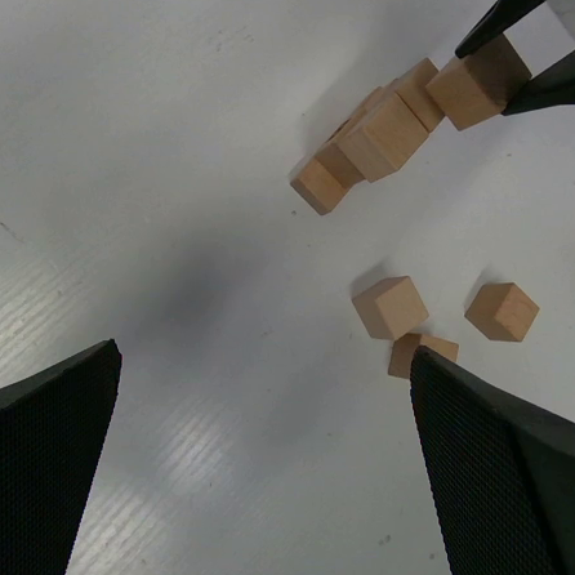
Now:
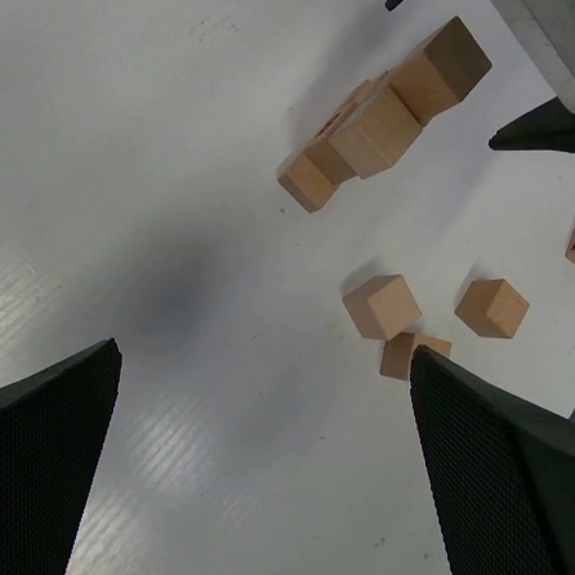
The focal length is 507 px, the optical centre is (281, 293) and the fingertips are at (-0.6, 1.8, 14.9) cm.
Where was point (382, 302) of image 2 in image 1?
[389, 303]
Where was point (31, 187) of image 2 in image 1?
[55, 188]
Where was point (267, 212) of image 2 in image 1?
[279, 214]
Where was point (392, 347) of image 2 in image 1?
[399, 347]
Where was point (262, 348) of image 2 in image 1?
[273, 346]
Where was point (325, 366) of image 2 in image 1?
[334, 365]
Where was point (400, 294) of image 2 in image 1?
[407, 295]
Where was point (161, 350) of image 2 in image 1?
[176, 345]
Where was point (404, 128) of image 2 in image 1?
[410, 133]
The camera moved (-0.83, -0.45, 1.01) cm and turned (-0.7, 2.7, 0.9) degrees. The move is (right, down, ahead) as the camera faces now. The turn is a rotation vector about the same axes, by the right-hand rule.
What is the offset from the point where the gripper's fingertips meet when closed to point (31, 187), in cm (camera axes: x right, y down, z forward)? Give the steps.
Same point in image 1: (55, 188)
Lens distortion: small
With the camera's turn undone = (55, 188) rotated by (0.7, -2.7, -0.9) degrees = (23, 183)
Disparity in x = 23 - 31 = -8 px, too small to triangulate
Depth by eye ≈ 25.6 cm
Right of the camera ≈ -12.8 cm
Down from the camera ≈ -5.4 cm
Offset = (right, down, depth) - fingertips = (-12.8, -5.4, 25.6) - (-0.6, 1.8, 14.9) = (-12.2, -7.2, 10.7) cm
Between the fingers? no
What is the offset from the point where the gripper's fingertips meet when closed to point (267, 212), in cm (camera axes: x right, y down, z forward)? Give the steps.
Same point in image 1: (279, 214)
Lens distortion: small
With the camera's turn undone = (279, 214) rotated by (0.7, -2.7, -0.9) degrees = (254, 208)
Disparity in x = 254 - 267 = -13 px
Pixels from centre = 254 - 281 = -27 px
Depth = (focal length × move right - pixels from centre × move ahead) / disparity = (507 × (-0.83) - (-27) × 1.01) / (-13) = (-420.81 - (-27.27)) / (-13) = -393.54 / (-13) = 30.3 cm
Right of the camera = (x - centre x) × depth / focal length = (267 - 281) × 30.3 / 507 = -0.8 cm
Down from the camera = (y - centre y) × depth / focal length = (212 - 293) × 30.3 / 507 = -4.8 cm
Offset = (right, down, depth) - fingertips = (-0.8, -4.8, 30.3) - (-0.6, 1.8, 14.9) = (-0.2, -6.6, 15.4) cm
Between the fingers? no
